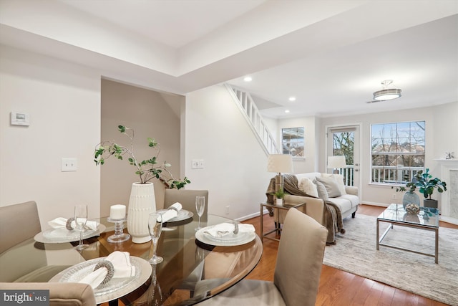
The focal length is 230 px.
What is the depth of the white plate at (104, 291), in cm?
84.4
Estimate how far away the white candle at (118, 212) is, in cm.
141.8
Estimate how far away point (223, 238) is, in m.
1.308
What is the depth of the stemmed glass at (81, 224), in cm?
120.3
